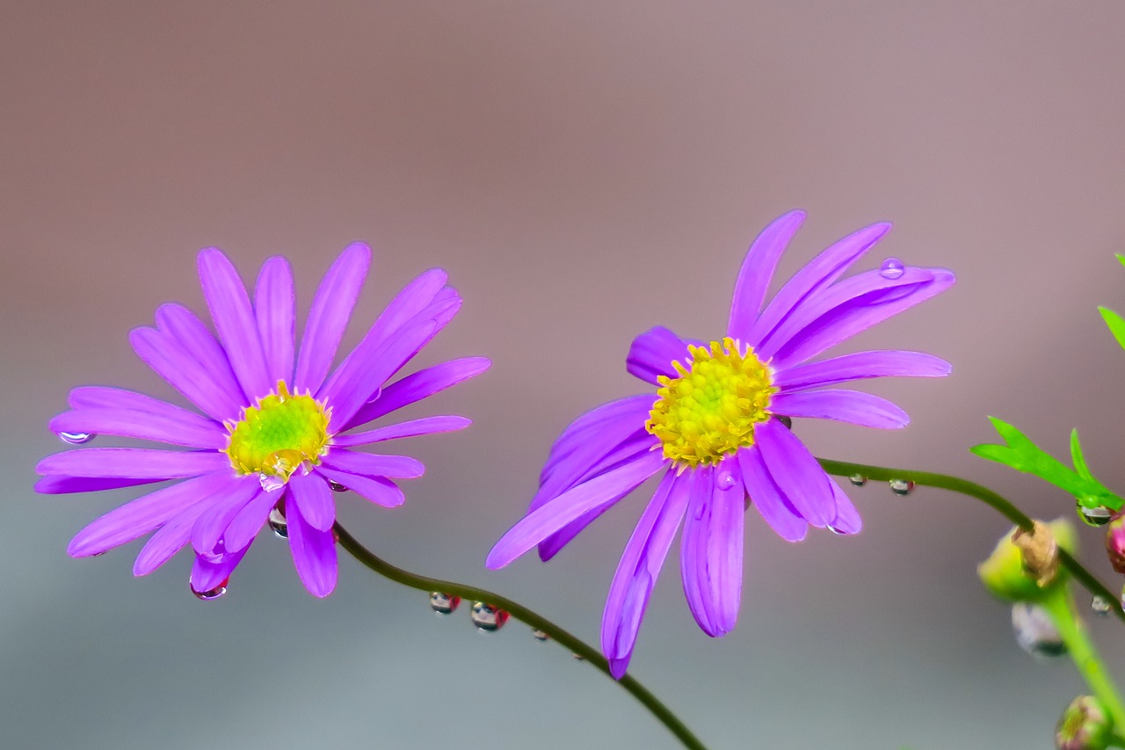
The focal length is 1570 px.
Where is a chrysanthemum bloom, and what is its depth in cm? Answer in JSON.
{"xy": [727, 432], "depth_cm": 9.3}
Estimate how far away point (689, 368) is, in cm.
9.9
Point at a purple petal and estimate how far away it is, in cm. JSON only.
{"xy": [640, 572], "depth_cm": 8.6}
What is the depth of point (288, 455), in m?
0.097
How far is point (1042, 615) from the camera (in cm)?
9.8
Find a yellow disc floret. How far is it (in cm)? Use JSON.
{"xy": [711, 404], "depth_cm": 9.4}
